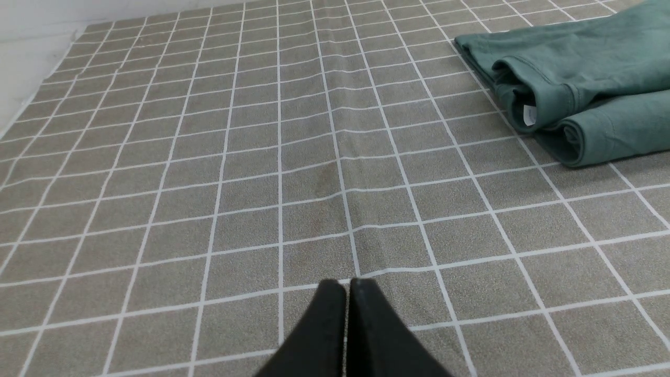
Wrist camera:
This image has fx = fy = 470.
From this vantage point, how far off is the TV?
TV not found

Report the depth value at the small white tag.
0.353 m

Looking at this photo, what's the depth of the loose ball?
No loose ball in this image

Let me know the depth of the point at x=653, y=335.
0.234 m

